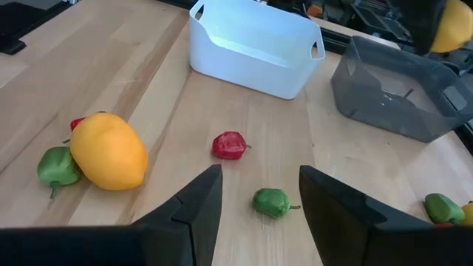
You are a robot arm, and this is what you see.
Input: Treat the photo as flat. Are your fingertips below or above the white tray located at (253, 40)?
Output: Below.
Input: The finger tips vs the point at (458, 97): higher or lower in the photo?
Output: Lower.
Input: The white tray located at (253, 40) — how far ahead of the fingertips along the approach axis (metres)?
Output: Around 0.377 metres.
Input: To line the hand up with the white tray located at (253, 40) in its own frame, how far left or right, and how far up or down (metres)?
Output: Right: 0.018 metres and up: 0.064 metres.
